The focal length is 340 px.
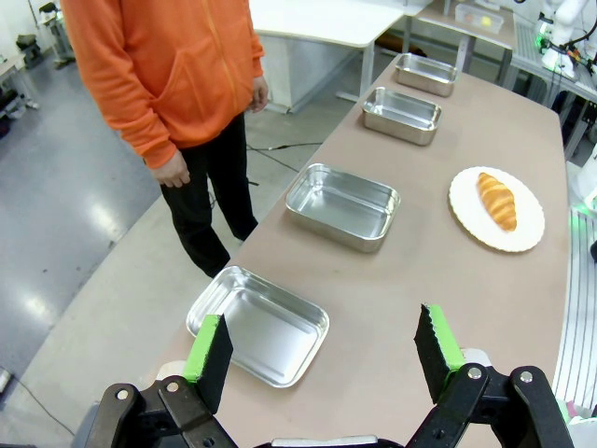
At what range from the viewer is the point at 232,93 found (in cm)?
78.6

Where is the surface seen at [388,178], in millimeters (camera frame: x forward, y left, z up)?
(678, -186, 104)

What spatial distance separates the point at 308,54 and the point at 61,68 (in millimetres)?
3809

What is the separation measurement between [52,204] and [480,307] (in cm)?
249.4

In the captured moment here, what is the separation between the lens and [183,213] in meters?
1.084

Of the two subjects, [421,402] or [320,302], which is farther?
[320,302]

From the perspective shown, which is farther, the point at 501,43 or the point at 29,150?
the point at 29,150

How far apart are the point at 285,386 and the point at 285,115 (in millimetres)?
2145

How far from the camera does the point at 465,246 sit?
570 mm

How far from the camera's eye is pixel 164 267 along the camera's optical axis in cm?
162.0

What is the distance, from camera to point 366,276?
21.53 inches

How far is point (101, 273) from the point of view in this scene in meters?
1.608

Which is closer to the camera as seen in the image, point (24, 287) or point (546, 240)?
point (546, 240)

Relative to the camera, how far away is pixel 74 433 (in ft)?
3.613

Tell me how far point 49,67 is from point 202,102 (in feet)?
16.557

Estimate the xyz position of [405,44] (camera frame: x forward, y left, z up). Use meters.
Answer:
(2.369, -0.866, 1.494)

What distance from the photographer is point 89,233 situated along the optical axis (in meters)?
1.768

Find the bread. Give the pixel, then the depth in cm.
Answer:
[496, 198], 59.4 cm
